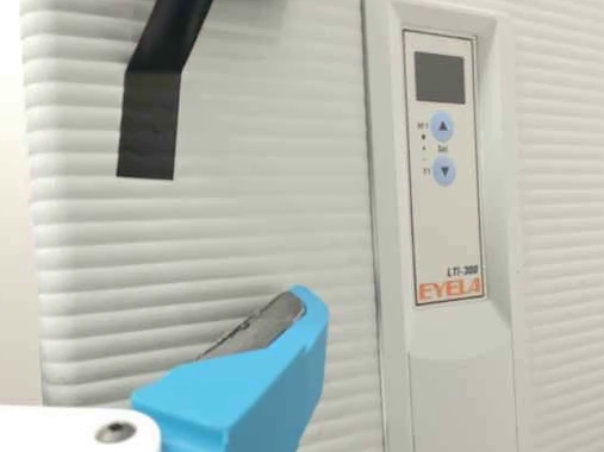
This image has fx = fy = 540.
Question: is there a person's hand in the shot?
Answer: No

Question: Distance, the control panel at (447, 174) to the spot at pixel (173, 85) (millimetres)? Leave out the unit.
Answer: 106

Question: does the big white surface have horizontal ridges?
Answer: Yes

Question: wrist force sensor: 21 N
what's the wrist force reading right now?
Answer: 21 N

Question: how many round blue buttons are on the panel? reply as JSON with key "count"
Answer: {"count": 2}

